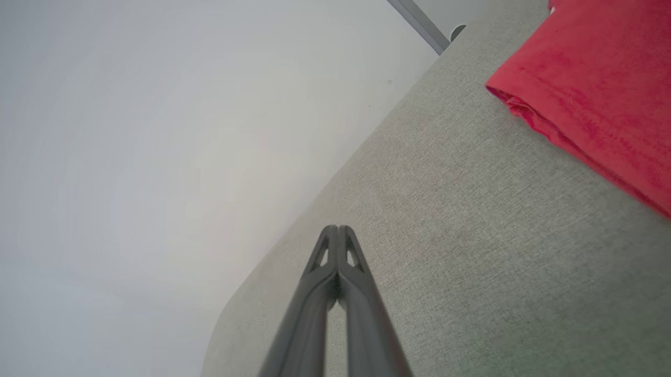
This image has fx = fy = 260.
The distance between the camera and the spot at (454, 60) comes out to 29.6 centimeters.
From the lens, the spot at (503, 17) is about 25.7 centimeters away.
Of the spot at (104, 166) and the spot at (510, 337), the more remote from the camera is the spot at (104, 166).
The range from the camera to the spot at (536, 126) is 15.1 centimeters.
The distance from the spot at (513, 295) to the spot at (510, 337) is 2.1 centimeters.
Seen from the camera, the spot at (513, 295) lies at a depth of 13.2 centimeters.
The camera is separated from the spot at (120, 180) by 52.6 centimeters.
